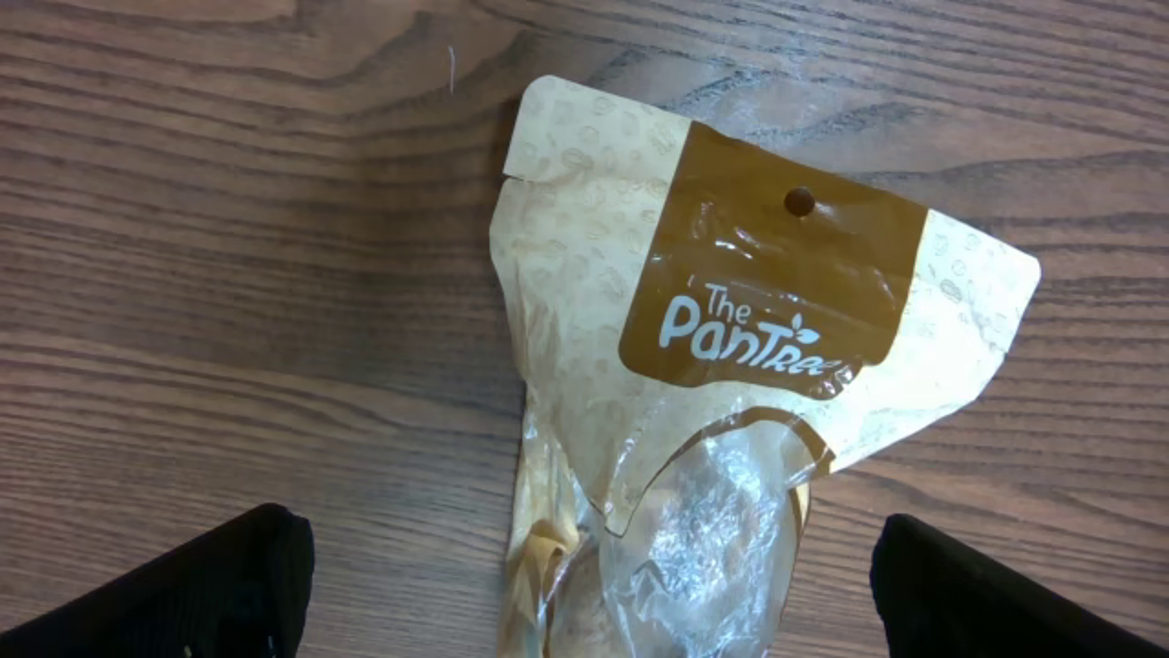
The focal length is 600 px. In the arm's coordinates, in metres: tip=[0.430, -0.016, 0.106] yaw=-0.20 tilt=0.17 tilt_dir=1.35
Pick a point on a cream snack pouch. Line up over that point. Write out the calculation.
Cream snack pouch: pixel (764, 313)
Where the gripper would land: (582, 392)
Error right in the picture: about 0.044 m
Error up in the picture: about 0.022 m
Picture right, in the arm's axes = (cos(yaw), sin(yaw)) = (cos(-0.20), sin(-0.20)) = (0.980, -0.199)
Picture up, in the arm's axes = (-sin(yaw), cos(yaw)) = (0.199, 0.980)
Move = error right * picture right + error up * picture up = 0.044 * (0.980, -0.199) + 0.022 * (0.199, 0.980) = (0.047, 0.013) m
Target = tip + move = (0.430, -0.016) + (0.047, 0.013) = (0.477, -0.003) m
Distance to move = sqrt(0.047^2 + 0.013^2) = 0.049 m
Lined up already (within 0.02 m)? 0.049 >= 0.02, so no
